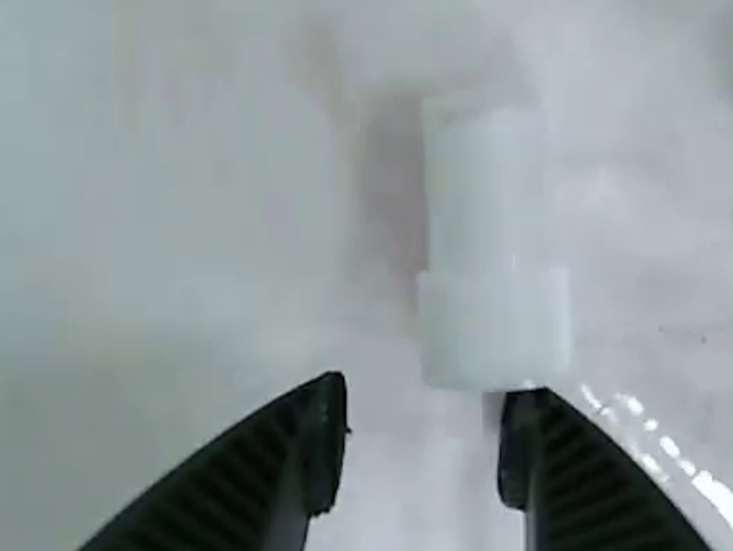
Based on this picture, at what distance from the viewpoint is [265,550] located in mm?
103

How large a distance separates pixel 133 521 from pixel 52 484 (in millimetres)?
59

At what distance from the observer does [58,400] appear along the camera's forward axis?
0.153 meters

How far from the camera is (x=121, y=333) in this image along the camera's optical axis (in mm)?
151

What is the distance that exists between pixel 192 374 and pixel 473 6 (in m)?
0.078

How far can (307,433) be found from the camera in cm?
12.4

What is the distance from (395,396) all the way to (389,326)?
0.041 ft

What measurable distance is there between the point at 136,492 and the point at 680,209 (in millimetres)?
107

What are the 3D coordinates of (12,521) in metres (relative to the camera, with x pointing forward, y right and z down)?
(0.155, -0.063, 0.044)

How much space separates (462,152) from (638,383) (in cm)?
5.1

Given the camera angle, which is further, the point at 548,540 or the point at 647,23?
the point at 647,23

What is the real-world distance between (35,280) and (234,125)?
4.3 centimetres

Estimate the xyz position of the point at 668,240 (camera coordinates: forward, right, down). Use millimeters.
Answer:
(144, 51, -6)

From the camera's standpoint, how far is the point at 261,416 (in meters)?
0.126

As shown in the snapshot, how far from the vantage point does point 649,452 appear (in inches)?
5.85

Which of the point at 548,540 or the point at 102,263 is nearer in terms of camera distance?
the point at 548,540

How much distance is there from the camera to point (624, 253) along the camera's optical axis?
0.144 metres

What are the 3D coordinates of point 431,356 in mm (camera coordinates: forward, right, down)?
(145, 11, 14)

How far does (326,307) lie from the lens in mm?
149

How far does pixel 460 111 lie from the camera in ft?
0.470
